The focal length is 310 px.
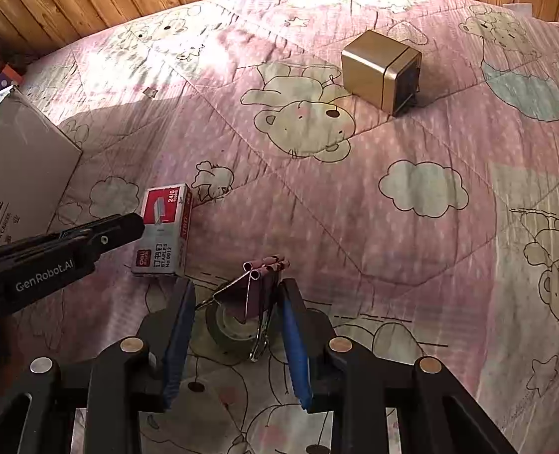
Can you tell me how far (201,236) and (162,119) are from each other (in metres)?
0.143

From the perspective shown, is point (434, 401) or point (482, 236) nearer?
point (434, 401)

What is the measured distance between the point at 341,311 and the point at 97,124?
0.328 metres

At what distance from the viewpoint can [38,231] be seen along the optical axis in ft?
0.775

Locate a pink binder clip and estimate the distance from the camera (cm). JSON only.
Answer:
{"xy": [260, 288], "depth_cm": 11.3}

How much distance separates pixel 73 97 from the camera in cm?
34.9

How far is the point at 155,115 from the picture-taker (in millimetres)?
283

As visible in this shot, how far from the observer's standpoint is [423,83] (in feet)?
0.770

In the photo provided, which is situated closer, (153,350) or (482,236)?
(153,350)

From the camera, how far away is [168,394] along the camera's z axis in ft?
0.213

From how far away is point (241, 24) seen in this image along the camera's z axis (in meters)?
0.326

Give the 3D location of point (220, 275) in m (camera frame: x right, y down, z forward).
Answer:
(-0.039, 0.033, 0.203)

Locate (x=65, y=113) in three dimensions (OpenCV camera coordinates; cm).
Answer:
(-30.0, -16.1, 33.5)

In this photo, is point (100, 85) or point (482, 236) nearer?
point (482, 236)

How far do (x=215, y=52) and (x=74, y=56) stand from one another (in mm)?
351

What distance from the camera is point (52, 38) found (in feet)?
1.482

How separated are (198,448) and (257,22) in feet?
1.414

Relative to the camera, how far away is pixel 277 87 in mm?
261
